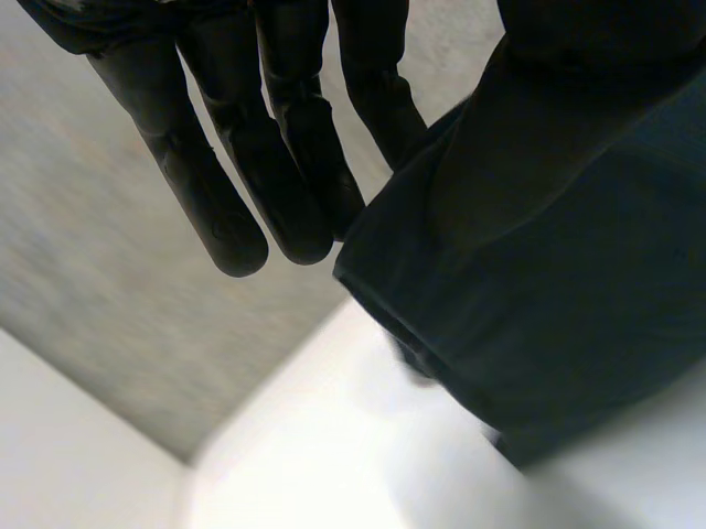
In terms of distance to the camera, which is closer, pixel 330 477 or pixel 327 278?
pixel 330 477

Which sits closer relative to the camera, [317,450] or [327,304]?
[317,450]

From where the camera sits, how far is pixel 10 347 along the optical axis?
593 mm

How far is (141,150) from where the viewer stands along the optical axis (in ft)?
2.070

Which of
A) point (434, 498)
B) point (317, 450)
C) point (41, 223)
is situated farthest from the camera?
point (41, 223)

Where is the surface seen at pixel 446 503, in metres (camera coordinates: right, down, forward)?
(0.062, 0.158, 0.288)

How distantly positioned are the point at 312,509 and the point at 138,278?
0.449 metres

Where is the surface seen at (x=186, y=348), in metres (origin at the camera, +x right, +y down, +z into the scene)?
(-0.266, 0.129, 0.687)

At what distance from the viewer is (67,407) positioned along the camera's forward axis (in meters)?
0.593

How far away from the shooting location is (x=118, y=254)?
640mm

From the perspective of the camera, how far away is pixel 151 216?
0.647 meters

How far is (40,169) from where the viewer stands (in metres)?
0.595

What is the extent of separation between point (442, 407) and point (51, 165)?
609 mm

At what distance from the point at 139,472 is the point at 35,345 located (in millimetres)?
238

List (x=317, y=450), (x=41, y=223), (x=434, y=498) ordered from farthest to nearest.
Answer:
(x=41, y=223) → (x=317, y=450) → (x=434, y=498)

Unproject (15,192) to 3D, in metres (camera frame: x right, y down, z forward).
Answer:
(-0.465, -0.105, 0.590)

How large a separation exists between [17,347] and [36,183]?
9.18 inches

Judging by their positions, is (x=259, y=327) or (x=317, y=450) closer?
(x=317, y=450)

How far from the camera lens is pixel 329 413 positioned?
0.474m

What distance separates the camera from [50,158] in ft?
1.959

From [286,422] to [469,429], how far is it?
10.62 inches

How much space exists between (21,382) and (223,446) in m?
0.272

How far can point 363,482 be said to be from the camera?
0.355m
